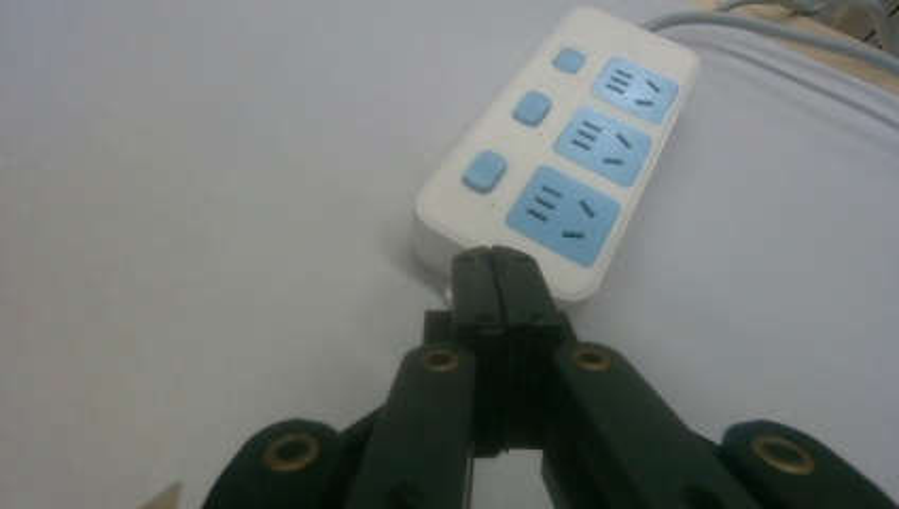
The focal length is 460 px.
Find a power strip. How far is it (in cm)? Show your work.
Position in the image: (537, 183)
Opposite edges: (479, 120), (639, 195)
Apparent size = sqrt((639 - 479)^2 + (195 - 120)^2) = 177 px
True size: about 6.9 cm
Distance from the camera = focal length * true size / apparent size = 460 * 6.9 / 177 = 17.9 cm
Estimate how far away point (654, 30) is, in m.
0.26
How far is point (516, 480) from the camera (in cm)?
14.7
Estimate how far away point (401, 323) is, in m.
0.17
